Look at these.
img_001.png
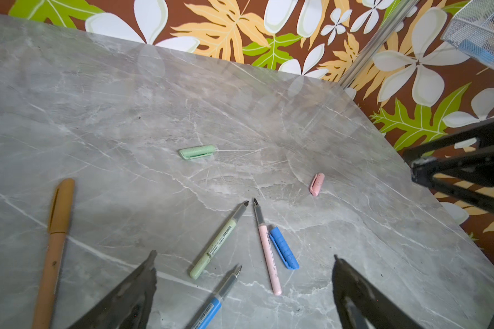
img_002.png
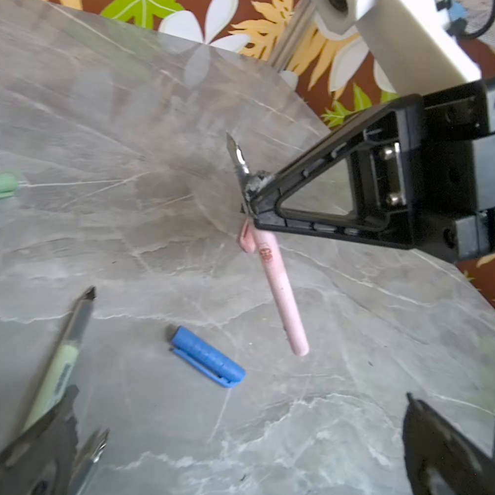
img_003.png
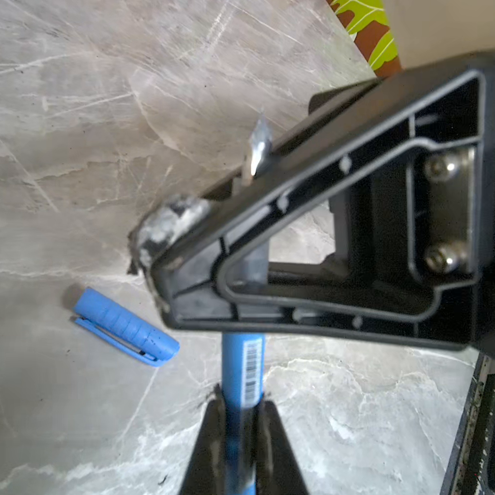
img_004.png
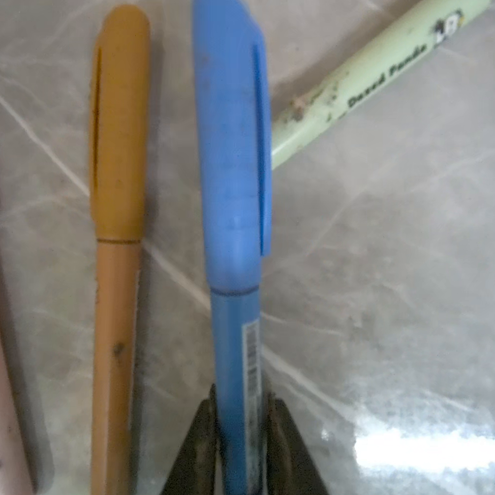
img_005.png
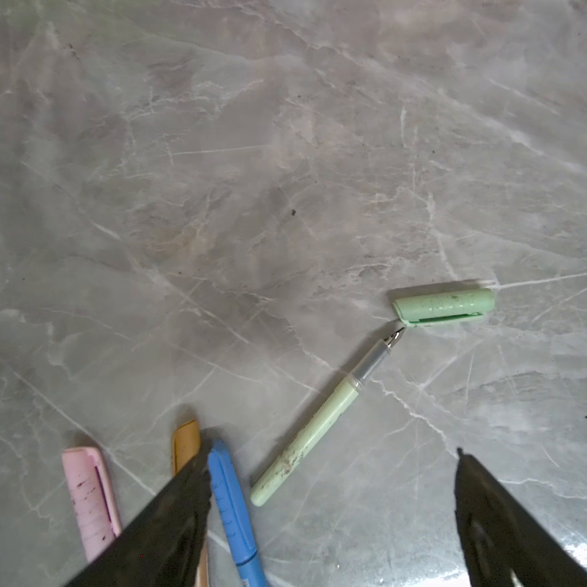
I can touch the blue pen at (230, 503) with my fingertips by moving 53 millimetres to the left, 88 millimetres down and 50 millimetres forward.
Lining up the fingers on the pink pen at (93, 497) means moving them 129 millimetres to the left and 88 millimetres down.
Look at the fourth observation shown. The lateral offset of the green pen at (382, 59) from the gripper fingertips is 39 millimetres to the right.
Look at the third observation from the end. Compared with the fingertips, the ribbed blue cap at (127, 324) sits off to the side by 57 millimetres to the left.
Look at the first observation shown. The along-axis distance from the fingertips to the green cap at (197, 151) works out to 220 millimetres.
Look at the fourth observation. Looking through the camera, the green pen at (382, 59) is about 87 millimetres away.
